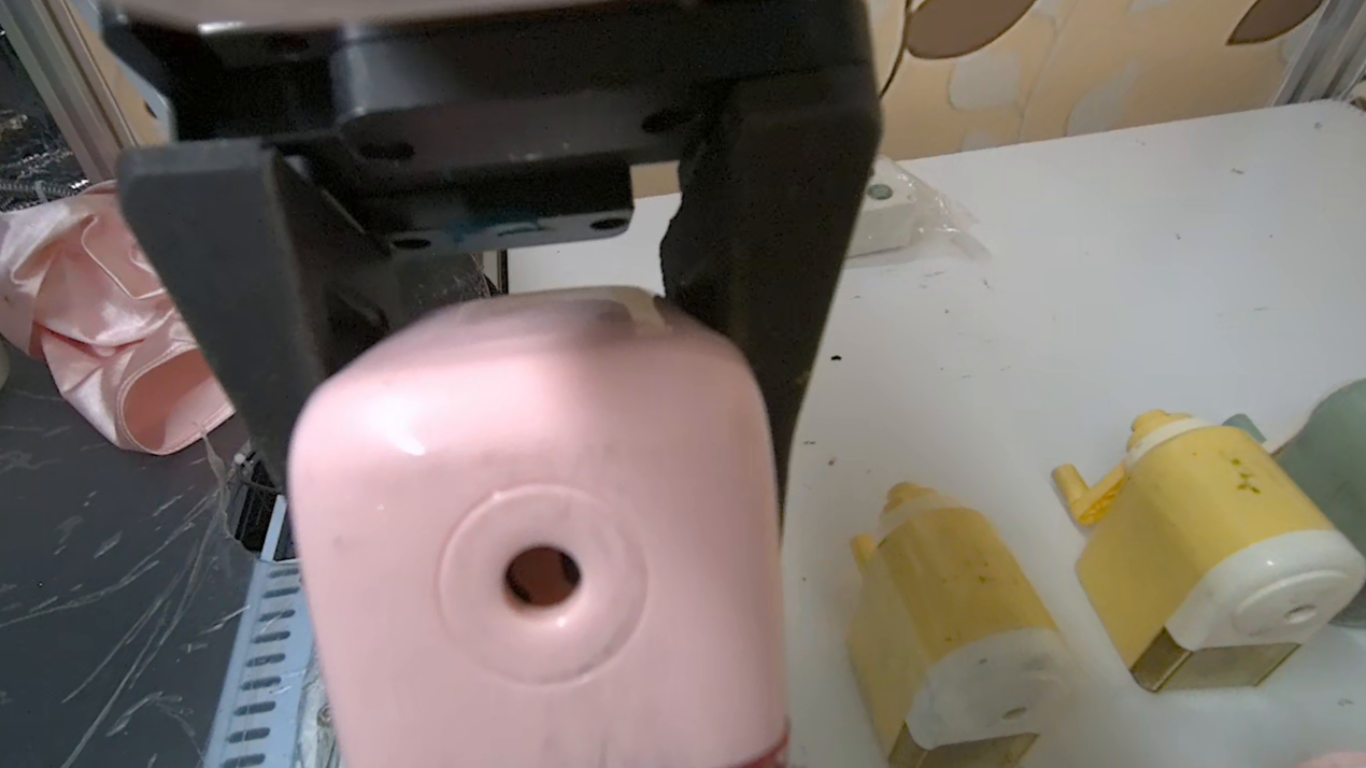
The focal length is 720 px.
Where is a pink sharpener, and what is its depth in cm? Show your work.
Position in the image: (534, 458)
Edges: (321, 670), (781, 614)
Size in the image = sqrt((781 - 321)**2 + (670 - 614)**2) = 463 px
Real size ~ 5.2 cm
Distance from the camera = focal length * real size / size in the image = 720 * 5.2 / 463 = 8.1 cm
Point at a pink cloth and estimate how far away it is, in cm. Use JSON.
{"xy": [53, 266], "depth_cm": 46.1}
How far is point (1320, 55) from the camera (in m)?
0.592
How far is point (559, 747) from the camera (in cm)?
8.1
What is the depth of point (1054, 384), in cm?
40.4
